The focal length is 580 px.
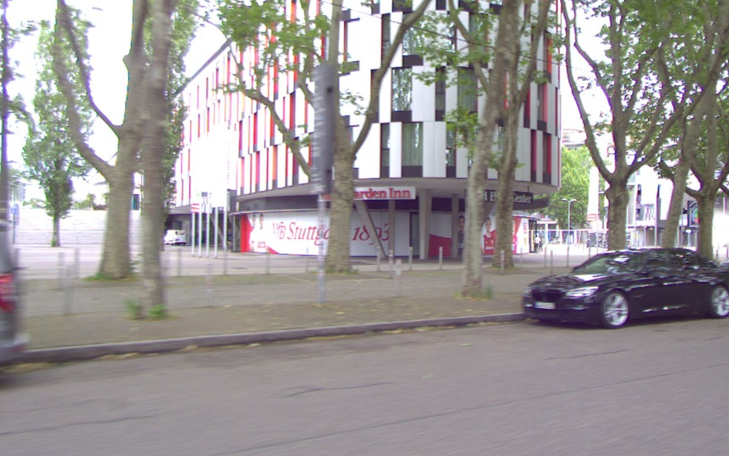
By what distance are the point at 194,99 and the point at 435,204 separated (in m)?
31.5

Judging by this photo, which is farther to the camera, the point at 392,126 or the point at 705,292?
the point at 392,126

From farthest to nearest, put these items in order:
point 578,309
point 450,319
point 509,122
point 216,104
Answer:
point 216,104 > point 509,122 > point 450,319 > point 578,309

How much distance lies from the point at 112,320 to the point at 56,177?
5762 centimetres

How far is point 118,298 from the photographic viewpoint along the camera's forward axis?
466 inches

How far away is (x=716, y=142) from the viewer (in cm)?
3511

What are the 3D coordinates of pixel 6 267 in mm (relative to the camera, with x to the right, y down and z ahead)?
(-3748, 398, 6113)

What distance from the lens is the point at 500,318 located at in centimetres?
1140

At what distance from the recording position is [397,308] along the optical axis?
11335 millimetres

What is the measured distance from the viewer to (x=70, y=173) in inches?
2464

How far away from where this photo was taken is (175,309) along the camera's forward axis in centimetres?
1051

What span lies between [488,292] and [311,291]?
4215 mm

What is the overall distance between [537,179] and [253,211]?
953 inches

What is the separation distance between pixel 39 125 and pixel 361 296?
2353 inches

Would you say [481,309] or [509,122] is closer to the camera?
[481,309]

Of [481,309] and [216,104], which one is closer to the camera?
[481,309]

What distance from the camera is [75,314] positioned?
9.84m

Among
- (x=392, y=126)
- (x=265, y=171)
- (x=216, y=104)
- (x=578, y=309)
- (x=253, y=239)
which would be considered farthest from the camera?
(x=216, y=104)

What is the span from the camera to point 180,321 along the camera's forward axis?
380 inches

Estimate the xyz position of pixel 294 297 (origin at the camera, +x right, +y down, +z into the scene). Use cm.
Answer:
(-152, 146, 1257)

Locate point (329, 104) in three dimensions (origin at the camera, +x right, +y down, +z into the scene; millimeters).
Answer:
(-747, -2551, 12455)

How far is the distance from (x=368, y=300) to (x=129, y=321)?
16.2ft

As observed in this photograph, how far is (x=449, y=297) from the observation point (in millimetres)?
13221
